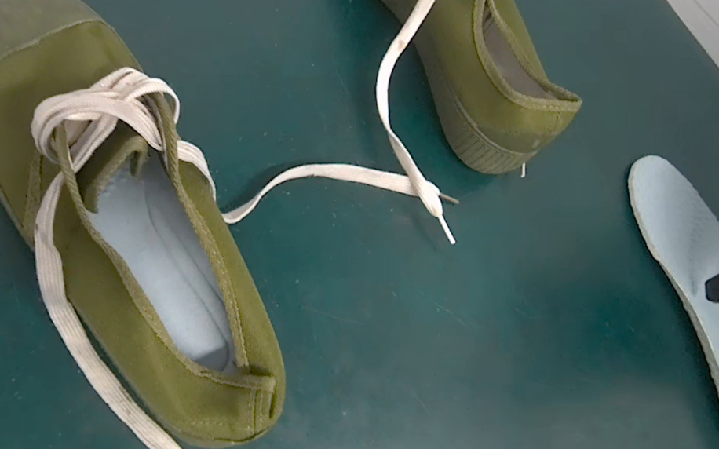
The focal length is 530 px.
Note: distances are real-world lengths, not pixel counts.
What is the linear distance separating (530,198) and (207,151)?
24.5cm

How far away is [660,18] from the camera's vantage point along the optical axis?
59.8 centimetres

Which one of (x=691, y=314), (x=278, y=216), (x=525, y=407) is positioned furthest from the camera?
(x=691, y=314)

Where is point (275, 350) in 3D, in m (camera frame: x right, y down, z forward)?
(-0.042, 0.057, 0.250)

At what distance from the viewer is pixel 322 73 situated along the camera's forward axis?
0.38m

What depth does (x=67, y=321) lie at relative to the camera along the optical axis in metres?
0.24

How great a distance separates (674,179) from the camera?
0.51m

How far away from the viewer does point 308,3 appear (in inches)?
15.69

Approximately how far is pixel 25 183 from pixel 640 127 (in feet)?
1.62

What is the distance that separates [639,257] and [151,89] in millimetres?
391

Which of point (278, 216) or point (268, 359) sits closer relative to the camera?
point (268, 359)

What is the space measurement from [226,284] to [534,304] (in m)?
0.24

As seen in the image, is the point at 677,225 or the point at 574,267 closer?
the point at 574,267

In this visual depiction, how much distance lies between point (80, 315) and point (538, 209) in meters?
0.33

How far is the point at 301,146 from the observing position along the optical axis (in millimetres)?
354

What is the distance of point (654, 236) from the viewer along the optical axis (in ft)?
1.54

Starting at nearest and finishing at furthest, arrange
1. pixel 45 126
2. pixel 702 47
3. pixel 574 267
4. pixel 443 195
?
pixel 45 126
pixel 443 195
pixel 574 267
pixel 702 47

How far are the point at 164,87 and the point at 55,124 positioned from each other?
0.05 metres

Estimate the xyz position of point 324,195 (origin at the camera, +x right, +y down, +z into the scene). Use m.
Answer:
(-0.026, -0.018, 0.349)

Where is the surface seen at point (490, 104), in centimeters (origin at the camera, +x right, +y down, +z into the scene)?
(7.9, -7.2, 36.7)

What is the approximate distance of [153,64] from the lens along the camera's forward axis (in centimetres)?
32.3

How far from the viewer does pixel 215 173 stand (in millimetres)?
318

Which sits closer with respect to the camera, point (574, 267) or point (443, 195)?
point (443, 195)
